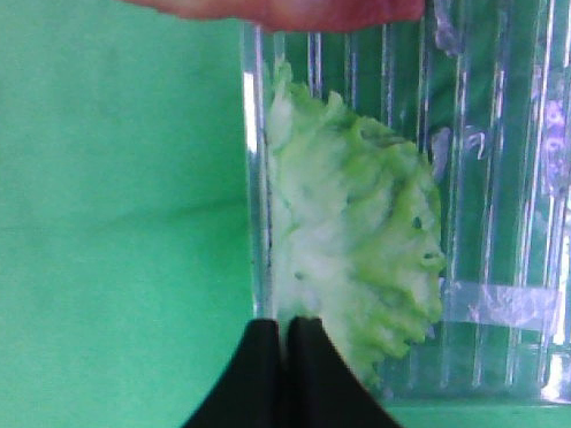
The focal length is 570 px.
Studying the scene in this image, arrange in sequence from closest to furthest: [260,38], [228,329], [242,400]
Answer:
[242,400], [260,38], [228,329]

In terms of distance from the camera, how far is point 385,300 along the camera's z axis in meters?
0.186

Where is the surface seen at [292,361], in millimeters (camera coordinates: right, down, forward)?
(1, 26, 101)

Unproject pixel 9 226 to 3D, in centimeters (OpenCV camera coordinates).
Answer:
(-9.1, 0.4, 18.8)

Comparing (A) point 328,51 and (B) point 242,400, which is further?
(A) point 328,51

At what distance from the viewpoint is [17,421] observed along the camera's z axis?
0.683 ft

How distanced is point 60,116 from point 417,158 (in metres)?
0.112

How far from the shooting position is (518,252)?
0.618 ft

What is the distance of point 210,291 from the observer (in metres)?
0.194

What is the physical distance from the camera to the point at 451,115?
6.94 inches

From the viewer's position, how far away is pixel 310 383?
0.294 ft

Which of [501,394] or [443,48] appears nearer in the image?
[443,48]

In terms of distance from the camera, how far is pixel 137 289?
0.636 ft

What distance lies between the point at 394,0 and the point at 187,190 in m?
0.085

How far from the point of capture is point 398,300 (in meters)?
0.186

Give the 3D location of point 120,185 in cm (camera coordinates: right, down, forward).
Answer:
(-5.3, -0.9, 18.4)

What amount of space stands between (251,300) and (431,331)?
0.063 metres

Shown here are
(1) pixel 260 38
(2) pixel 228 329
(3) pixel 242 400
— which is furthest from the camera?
(2) pixel 228 329

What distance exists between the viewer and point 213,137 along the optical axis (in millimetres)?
179

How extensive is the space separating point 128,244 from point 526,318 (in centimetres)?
13.6

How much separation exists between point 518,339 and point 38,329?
0.166 m

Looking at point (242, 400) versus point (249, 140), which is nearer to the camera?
point (242, 400)

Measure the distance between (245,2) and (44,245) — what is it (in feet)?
0.392
